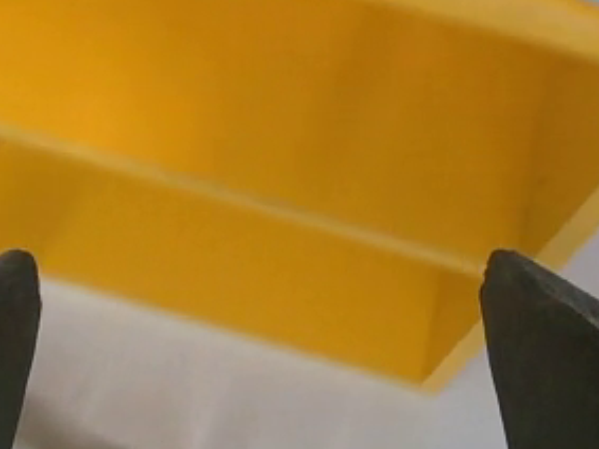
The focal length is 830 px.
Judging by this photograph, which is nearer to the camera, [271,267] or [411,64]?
[411,64]

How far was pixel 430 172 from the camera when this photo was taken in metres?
0.388

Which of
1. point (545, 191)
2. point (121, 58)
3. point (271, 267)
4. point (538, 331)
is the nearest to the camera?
point (538, 331)

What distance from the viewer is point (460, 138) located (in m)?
0.399

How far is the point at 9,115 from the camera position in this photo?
1.221ft

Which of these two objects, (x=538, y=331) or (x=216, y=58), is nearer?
(x=538, y=331)

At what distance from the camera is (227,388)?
52.5 cm

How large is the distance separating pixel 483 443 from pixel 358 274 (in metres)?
0.132

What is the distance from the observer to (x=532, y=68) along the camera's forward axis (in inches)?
16.66

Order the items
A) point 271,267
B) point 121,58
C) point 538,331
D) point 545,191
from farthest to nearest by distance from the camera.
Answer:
point 271,267
point 121,58
point 545,191
point 538,331

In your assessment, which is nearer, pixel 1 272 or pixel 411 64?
pixel 1 272

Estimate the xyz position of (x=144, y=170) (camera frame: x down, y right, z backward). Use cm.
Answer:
(-2.5, -7.0, -37.3)

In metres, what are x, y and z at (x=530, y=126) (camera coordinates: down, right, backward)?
(-0.049, 0.113, -0.407)

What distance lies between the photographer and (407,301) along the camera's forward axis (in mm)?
555

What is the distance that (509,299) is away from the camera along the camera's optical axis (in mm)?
134

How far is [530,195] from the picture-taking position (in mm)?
388

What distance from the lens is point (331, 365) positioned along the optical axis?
54.0 cm

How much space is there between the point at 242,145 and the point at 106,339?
20.7cm

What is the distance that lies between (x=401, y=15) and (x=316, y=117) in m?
0.081

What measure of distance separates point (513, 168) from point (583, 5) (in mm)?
168

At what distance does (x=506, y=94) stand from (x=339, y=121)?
8.9 centimetres

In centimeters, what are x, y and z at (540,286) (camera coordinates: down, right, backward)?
(0.9, 3.5, -12.2)

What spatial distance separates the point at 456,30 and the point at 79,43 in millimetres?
192
